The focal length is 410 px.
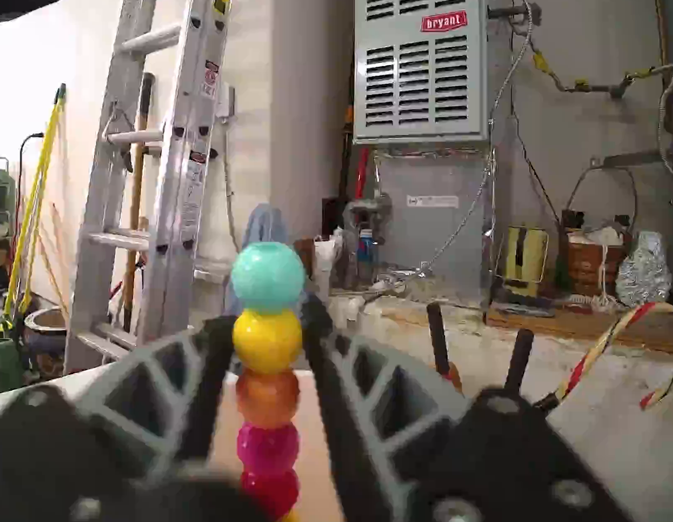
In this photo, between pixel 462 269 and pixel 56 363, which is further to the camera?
pixel 56 363

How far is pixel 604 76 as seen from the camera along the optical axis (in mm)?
1437

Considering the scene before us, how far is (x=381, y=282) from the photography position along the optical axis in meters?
1.360

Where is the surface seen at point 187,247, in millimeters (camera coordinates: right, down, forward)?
(-384, -31, 1015)

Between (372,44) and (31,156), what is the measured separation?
2.064 metres

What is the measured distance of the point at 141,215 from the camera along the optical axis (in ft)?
5.179

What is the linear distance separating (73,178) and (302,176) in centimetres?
125.9

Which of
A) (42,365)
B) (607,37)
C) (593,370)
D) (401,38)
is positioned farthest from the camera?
(42,365)

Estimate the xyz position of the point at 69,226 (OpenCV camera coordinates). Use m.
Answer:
(-1.368, -0.159, 1.873)

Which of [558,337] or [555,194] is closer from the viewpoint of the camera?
[558,337]

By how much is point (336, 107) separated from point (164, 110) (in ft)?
2.262

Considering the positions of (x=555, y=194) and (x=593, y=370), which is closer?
(x=593, y=370)

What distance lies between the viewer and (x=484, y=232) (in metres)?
1.191

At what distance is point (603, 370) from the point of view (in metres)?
0.939

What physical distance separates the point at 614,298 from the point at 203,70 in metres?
1.283

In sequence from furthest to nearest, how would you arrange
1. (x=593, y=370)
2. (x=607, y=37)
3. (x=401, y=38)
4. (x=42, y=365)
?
(x=42, y=365) > (x=607, y=37) > (x=401, y=38) > (x=593, y=370)

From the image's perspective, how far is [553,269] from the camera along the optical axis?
4.618 feet

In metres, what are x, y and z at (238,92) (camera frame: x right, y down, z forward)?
(-0.319, -0.563, 1.271)

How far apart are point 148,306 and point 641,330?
1.188 m

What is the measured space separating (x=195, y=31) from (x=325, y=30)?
685 mm

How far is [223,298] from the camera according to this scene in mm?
1315

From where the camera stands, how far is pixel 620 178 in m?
1.372

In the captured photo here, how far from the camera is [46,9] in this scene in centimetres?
179.6
